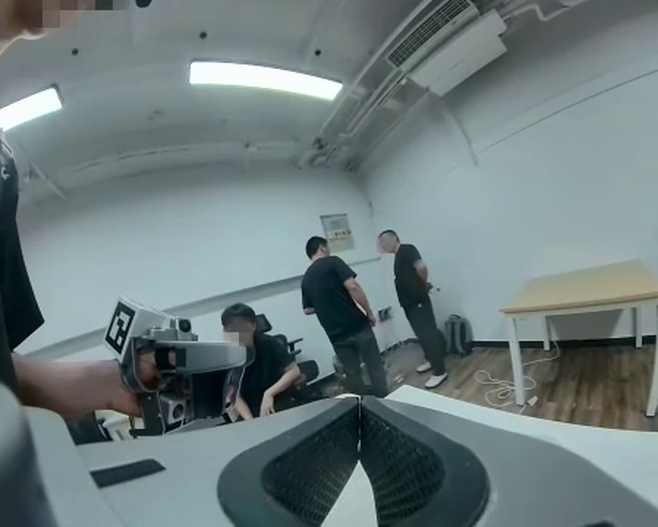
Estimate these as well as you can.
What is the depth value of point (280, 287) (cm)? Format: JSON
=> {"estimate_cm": 272.4}
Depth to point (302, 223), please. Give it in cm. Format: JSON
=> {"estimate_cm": 299.6}
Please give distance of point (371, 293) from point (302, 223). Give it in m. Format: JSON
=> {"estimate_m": 1.400}
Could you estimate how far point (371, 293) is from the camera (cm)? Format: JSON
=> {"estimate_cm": 320.8}
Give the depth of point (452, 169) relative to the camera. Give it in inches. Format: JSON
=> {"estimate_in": 87.8}
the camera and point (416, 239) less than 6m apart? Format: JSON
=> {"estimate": true}
